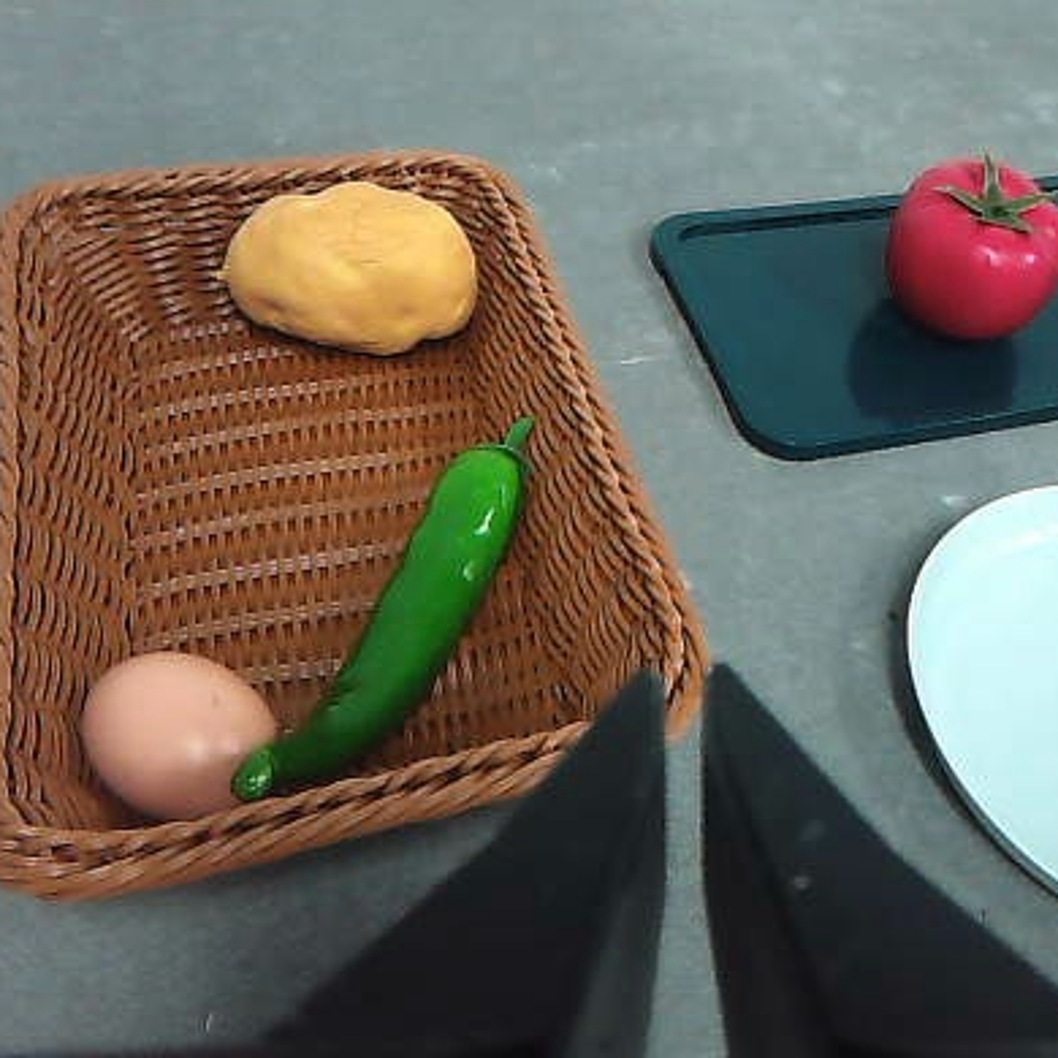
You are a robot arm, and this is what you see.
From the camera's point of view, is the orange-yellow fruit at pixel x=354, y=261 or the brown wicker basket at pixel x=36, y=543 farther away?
The orange-yellow fruit lies farther out.

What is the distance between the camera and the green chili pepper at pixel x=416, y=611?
Its depth is about 38.5 centimetres.

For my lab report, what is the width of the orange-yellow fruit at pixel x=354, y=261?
Maybe 6.3 centimetres.

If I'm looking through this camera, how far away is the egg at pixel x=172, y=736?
33.7 centimetres, roughly.

